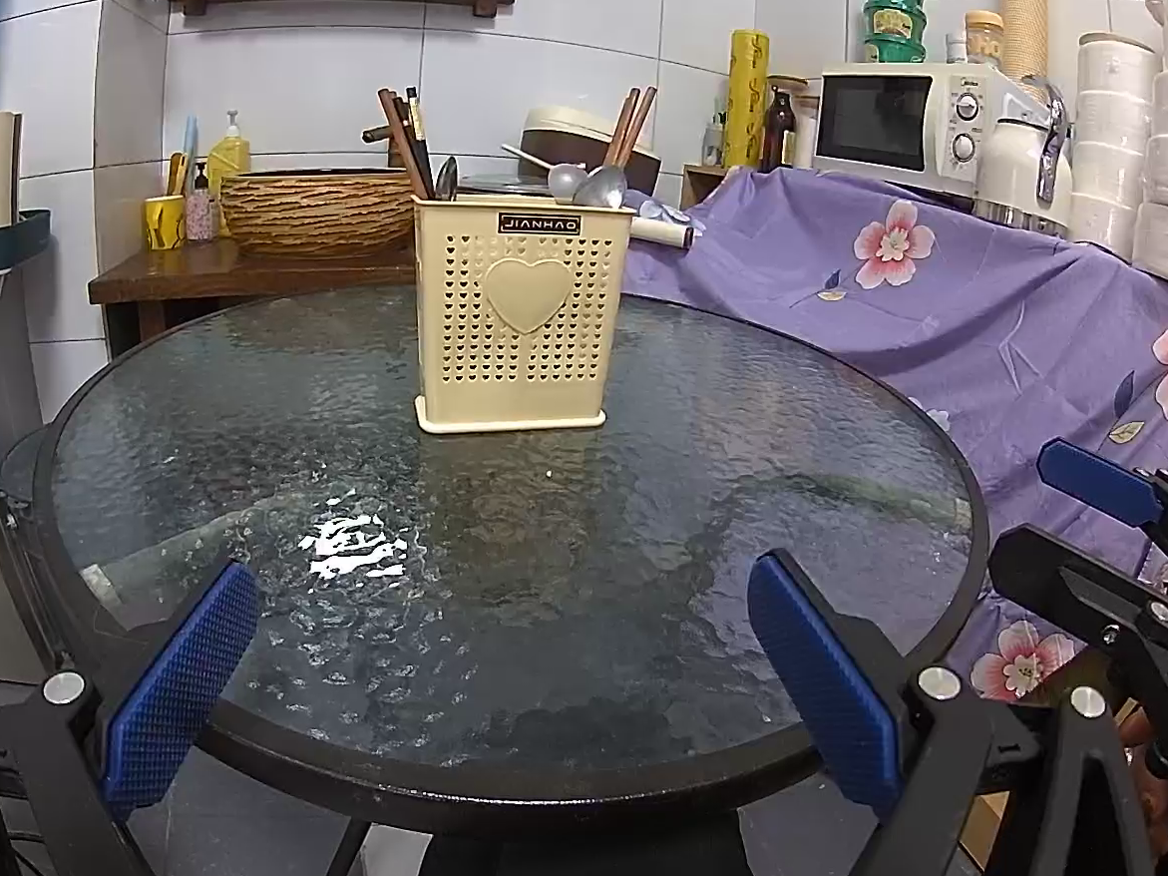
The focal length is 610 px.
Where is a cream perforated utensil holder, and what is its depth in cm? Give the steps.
Position in the image: (519, 316)
Endpoints: (523, 197), (525, 428)
Apparent size = √((525 − 523)² + (428 − 197)²) = 231 px
Real size ≈ 15.8 cm
Depth = focal length × real size ÷ apparent size = 610 × 15.8 ÷ 231 = 41.7 cm
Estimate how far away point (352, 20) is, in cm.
116.6
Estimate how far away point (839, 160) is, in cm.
106.7
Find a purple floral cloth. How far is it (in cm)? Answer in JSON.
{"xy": [1004, 329], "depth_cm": 61.6}
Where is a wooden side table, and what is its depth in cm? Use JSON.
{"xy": [246, 278], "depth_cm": 88.7}
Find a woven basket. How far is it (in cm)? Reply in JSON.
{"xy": [316, 208], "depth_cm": 90.8}
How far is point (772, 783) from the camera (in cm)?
17.3
